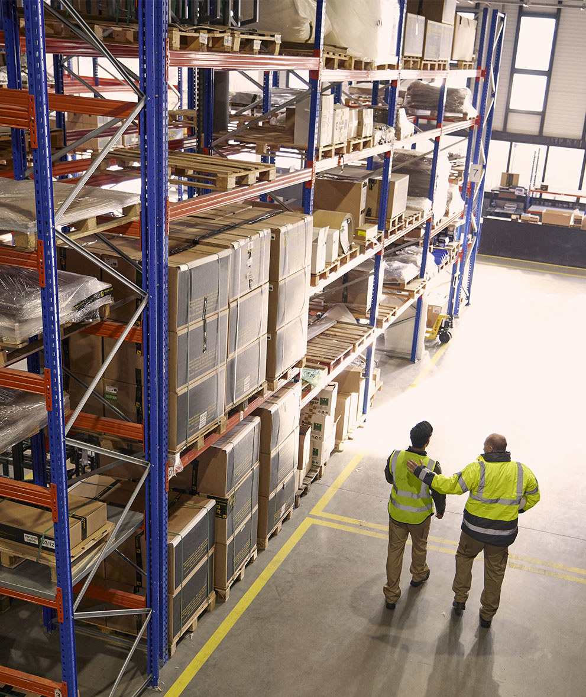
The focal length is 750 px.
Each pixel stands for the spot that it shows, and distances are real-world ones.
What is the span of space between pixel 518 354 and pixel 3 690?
10749 millimetres

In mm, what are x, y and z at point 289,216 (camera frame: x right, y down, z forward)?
(-34, -1269, 7180)

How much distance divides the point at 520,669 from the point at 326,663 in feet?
5.36

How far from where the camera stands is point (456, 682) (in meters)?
6.07

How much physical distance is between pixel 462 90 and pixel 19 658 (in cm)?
1207

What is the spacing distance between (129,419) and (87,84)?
207 inches

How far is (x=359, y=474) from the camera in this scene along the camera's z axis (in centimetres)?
937

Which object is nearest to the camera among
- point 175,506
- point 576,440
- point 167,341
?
point 167,341

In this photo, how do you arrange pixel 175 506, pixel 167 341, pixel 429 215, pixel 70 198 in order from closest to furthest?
1. pixel 70 198
2. pixel 167 341
3. pixel 175 506
4. pixel 429 215

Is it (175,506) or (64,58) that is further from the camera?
(64,58)

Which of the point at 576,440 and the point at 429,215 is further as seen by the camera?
the point at 429,215

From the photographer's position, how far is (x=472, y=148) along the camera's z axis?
50.5 ft

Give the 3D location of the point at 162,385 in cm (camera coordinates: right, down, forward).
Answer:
(-92, 26, 529)

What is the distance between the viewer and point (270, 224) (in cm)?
671

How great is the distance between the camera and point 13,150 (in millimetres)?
5223

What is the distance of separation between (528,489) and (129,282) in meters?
3.76

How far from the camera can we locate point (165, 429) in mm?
5430

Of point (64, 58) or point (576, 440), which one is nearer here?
point (576, 440)

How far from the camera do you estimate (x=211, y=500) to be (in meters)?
6.43

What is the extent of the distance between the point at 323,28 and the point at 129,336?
3.81 metres

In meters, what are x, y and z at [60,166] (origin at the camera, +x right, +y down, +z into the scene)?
(-1.84, -1.44, 5.91)

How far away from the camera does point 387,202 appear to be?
1041cm

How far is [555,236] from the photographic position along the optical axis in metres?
20.9
